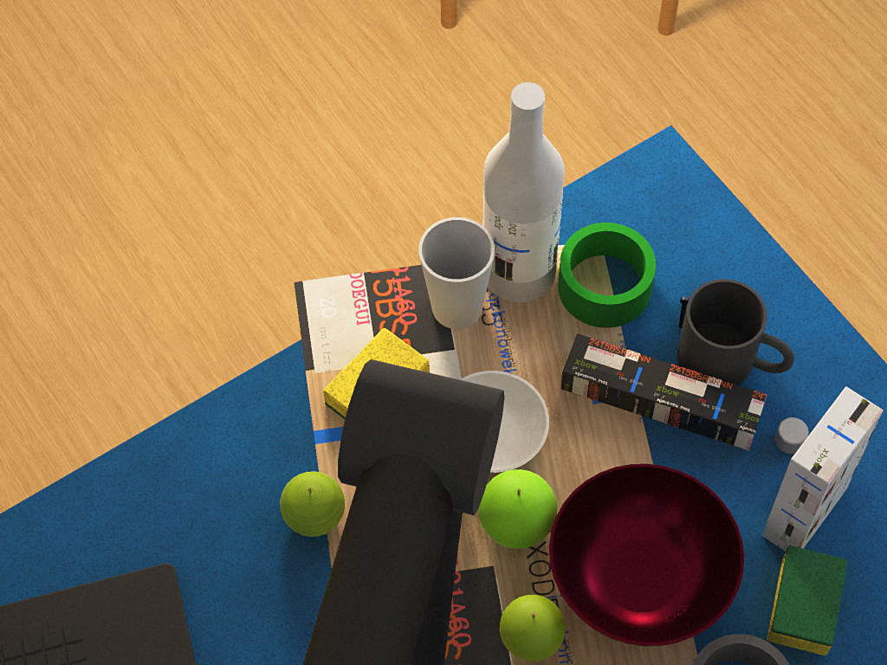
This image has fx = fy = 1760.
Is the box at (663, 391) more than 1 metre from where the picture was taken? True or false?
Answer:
true
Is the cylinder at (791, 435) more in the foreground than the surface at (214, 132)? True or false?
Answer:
true
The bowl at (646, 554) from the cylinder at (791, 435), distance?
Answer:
0.19 metres
